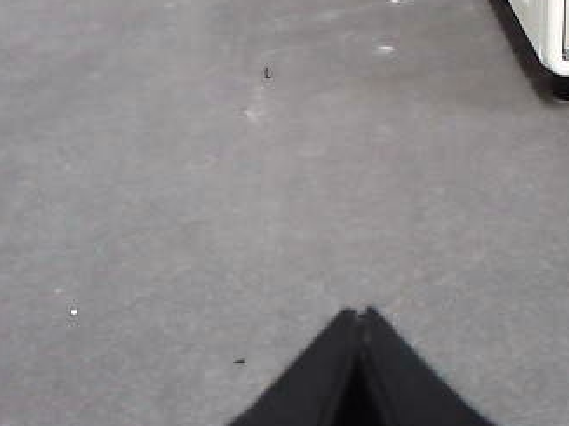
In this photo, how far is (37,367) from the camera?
1.018ft

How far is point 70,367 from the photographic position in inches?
12.10

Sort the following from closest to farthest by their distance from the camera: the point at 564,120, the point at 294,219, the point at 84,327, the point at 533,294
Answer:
1. the point at 533,294
2. the point at 84,327
3. the point at 294,219
4. the point at 564,120

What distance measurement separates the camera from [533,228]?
1.063ft

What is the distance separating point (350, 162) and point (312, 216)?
0.046 metres

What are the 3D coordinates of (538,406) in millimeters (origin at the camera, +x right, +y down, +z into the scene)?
(82, 62, 252)

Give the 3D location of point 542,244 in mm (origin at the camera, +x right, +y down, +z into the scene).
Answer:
(105, 13, 315)

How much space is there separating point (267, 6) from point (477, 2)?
0.507ft

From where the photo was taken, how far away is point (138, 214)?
1.257 feet

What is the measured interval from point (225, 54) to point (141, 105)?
0.242 ft

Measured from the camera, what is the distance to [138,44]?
55.6cm

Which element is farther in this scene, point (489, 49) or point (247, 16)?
point (247, 16)

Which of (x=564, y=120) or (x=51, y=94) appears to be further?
(x=51, y=94)

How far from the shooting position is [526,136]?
0.382 metres

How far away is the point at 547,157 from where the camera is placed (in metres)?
0.364

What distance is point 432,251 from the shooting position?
0.324 metres

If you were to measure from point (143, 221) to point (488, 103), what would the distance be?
189 mm

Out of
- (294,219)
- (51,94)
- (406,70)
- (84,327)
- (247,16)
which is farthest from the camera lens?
(247,16)

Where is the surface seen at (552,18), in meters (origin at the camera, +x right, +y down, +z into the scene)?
(0.127, -0.093, 0.363)

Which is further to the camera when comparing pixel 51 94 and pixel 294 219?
pixel 51 94

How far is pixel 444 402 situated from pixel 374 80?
0.376 meters

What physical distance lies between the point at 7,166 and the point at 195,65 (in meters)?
0.135

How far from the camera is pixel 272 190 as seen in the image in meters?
0.381
